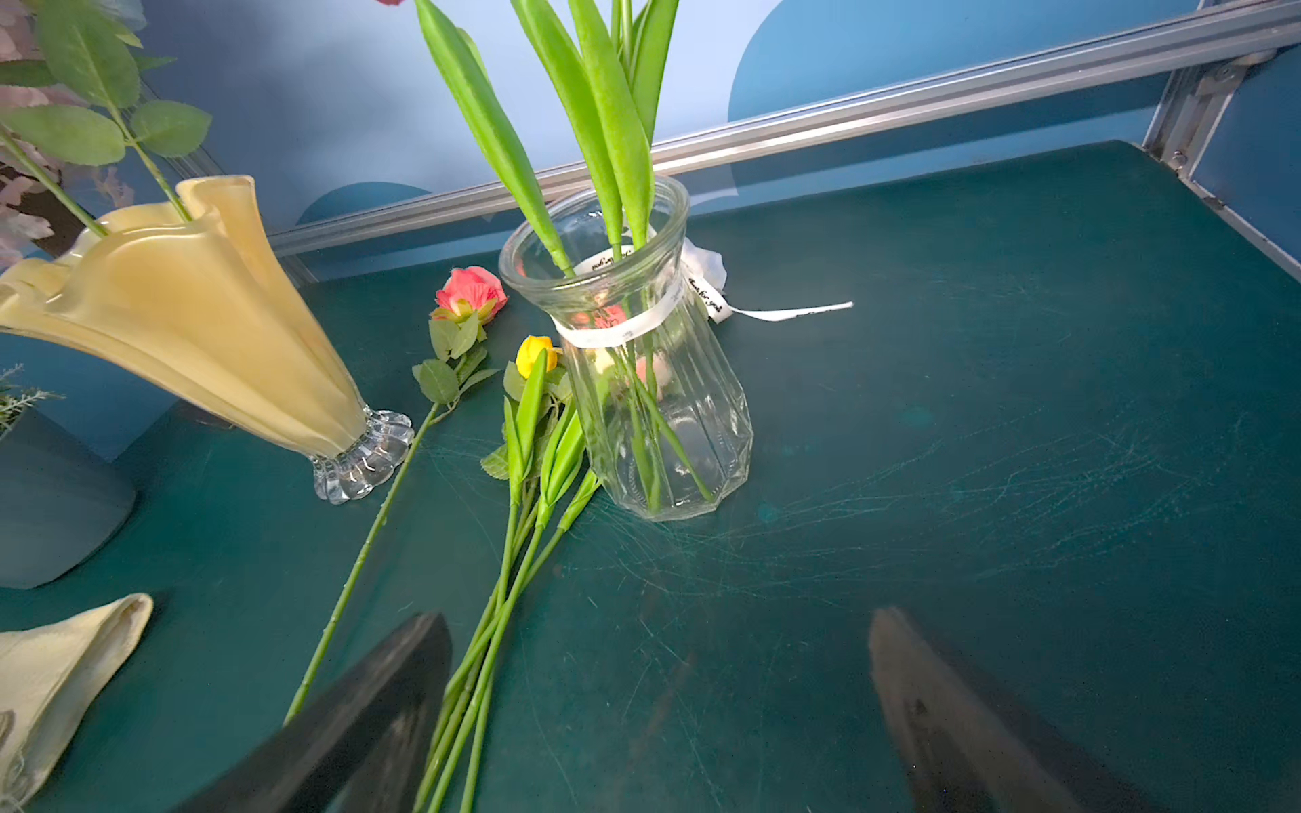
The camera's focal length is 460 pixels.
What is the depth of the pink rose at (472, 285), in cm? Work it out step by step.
Real size ≈ 5.8 cm
Endpoints: (467, 318), (476, 266)
Apparent size = √((476 − 467)² + (318 − 266)²) = 53 px
Distance from the camera = focal length × real size ÷ apparent size = 460 × 5.8 ÷ 53 = 50.3 cm
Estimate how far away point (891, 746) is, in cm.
20.4
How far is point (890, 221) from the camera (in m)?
0.458
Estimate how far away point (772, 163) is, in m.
0.527
